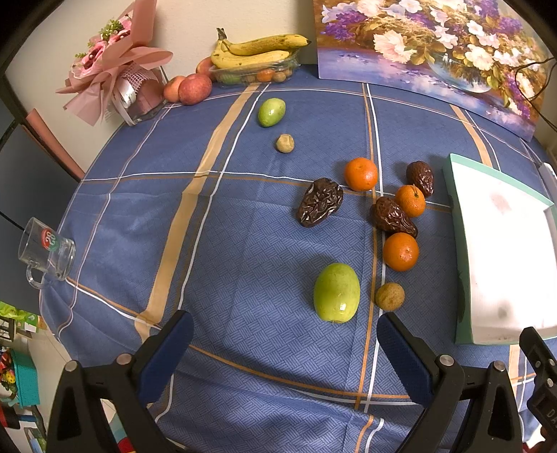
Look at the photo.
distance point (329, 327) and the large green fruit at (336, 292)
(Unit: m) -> 0.041 metres
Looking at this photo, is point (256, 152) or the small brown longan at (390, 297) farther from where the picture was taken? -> point (256, 152)
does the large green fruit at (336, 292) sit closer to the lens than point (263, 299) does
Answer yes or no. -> yes
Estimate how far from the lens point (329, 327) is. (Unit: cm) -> 17.2 centimetres
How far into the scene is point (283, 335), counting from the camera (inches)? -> 6.9 inches
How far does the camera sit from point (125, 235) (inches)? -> 10.2 inches
